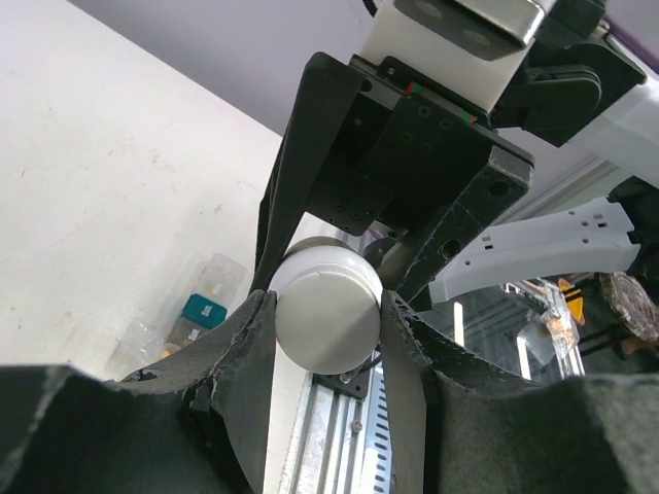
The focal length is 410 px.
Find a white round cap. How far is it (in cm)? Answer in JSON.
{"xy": [327, 288], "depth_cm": 14.2}
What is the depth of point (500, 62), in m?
0.148
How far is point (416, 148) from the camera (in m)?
0.173
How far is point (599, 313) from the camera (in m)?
2.098
